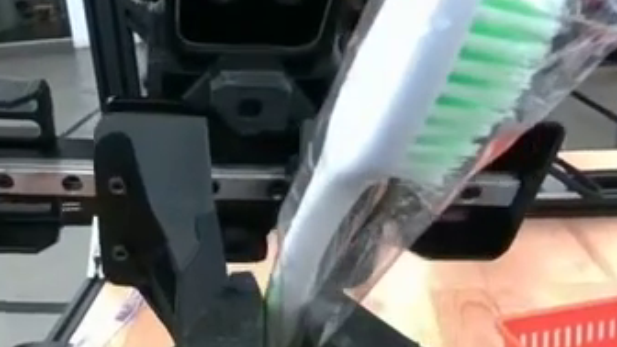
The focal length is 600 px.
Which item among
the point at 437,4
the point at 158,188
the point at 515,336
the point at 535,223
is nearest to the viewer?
the point at 437,4

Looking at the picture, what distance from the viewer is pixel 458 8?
0.072 m

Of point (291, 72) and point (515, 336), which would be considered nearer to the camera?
point (291, 72)

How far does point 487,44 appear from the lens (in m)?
0.074

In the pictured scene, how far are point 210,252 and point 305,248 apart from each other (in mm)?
60

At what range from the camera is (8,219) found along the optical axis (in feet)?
0.587

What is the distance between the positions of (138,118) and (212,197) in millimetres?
29

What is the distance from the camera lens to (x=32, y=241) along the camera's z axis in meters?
0.181

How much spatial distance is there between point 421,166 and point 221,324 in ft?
0.111

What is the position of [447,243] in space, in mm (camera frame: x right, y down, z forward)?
(46, 24, 210)

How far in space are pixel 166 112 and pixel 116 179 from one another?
0.027m

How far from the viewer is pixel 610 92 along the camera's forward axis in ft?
12.506

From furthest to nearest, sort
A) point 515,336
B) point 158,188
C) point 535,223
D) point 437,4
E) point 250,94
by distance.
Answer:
point 535,223 > point 515,336 > point 250,94 > point 158,188 > point 437,4

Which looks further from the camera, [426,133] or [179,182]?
[179,182]

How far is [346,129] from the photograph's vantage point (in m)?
0.077

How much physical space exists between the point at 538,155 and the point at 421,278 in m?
0.340

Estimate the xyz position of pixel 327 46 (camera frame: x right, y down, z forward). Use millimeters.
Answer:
(5, -38, 185)

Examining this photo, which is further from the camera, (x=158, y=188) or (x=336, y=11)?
(x=336, y=11)

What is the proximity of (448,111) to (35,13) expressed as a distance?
562.9 cm

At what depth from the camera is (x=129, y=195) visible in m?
0.152

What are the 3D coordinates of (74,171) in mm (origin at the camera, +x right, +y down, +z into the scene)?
(-68, -1, 165)

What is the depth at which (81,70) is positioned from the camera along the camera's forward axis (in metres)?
4.731

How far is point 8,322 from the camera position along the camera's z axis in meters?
1.883
